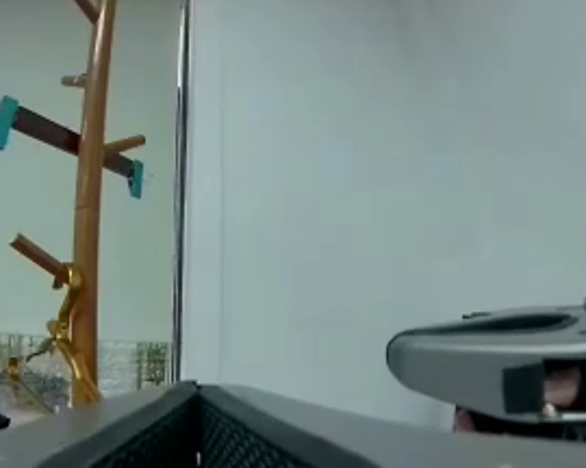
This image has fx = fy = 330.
the stand located at <94, 172> camera distance (cm) = 34
the stand located at <94, 172> to the spot at pixel <66, 239> straight line (cm) = 79
sensor-to-spot at pixel <139, 323> distance (cm) = 101
the spot at pixel <259, 146> → the spot at pixel <228, 7> length (cm) = 60
distance camera to the spot at pixel <259, 146> (cm) = 104
sensor-to-spot at pixel <155, 248> distance (cm) = 106
